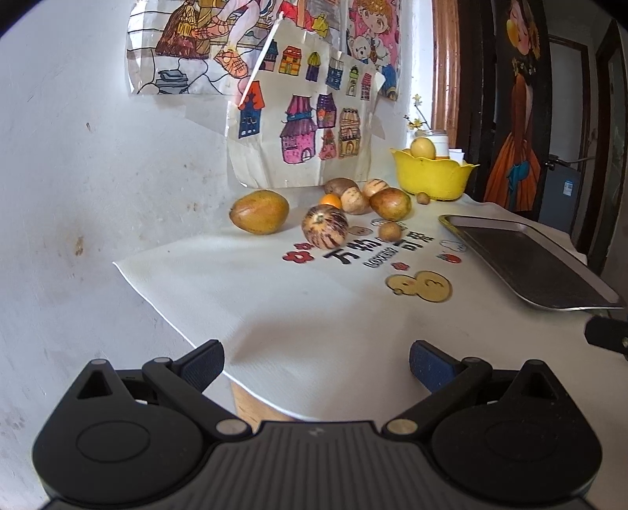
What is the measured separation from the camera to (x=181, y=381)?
7.7cm

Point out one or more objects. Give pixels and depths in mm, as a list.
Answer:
- dark metal tray [526, 259]: 332 mm
- wall [79, 157]: 194 mm
- yellow bowl [432, 175]: 565 mm
- striped melon [325, 226]: 293 mm
- small brown fruit [389, 230]: 348 mm
- reddish-green mango [389, 204]: 417 mm

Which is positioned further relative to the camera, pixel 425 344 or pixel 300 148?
pixel 300 148

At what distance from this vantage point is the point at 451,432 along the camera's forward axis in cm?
5.3

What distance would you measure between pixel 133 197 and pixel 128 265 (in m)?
0.075

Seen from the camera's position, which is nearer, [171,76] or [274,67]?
[171,76]

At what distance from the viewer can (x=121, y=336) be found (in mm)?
283

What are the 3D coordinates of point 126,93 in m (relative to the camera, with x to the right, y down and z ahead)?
(-0.193, -0.180, 0.206)

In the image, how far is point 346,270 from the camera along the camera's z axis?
27.6 centimetres

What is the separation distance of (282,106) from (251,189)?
0.132m

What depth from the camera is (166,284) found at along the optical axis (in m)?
0.230

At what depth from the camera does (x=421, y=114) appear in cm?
64.3

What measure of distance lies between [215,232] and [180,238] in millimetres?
45

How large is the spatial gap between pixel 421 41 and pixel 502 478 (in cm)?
90.9

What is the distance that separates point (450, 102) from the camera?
62.0 cm

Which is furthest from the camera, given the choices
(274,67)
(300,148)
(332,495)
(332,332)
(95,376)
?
(300,148)

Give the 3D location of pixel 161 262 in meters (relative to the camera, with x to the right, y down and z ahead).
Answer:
(-0.155, -0.008, 0.261)

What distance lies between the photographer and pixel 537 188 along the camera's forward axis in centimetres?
116.1
